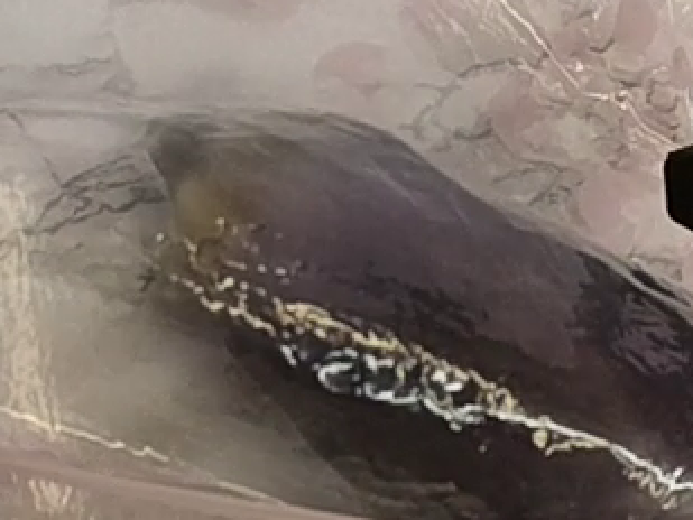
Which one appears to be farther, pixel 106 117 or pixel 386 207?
pixel 106 117

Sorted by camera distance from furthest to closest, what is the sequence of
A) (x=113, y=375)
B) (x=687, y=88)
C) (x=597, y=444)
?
(x=687, y=88) → (x=113, y=375) → (x=597, y=444)

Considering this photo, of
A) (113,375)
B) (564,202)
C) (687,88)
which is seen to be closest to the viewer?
(113,375)

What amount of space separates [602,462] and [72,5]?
15.2 centimetres

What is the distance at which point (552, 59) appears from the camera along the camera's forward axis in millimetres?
240

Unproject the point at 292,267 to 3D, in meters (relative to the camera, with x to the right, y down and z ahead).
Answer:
(-0.009, 0.001, 0.129)

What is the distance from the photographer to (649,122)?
256mm

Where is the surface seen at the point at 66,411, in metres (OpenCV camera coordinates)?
(-0.055, 0.028, 0.138)

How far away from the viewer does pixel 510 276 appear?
135 mm

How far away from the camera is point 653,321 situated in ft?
0.454

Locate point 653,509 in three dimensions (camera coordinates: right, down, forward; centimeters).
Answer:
(5.5, 4.5, 12.3)

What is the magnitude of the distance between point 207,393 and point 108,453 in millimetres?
24

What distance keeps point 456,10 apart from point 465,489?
155 mm

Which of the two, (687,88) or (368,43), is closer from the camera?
(368,43)

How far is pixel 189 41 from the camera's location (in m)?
0.178

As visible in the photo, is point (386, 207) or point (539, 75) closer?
point (386, 207)

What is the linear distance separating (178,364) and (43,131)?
0.190 ft

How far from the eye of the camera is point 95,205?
0.154 metres

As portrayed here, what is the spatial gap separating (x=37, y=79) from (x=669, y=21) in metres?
0.250

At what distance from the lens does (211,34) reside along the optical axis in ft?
0.595

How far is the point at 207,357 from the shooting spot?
0.154 metres

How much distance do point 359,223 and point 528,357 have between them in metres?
0.038

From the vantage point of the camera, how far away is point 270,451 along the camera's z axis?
0.503 ft
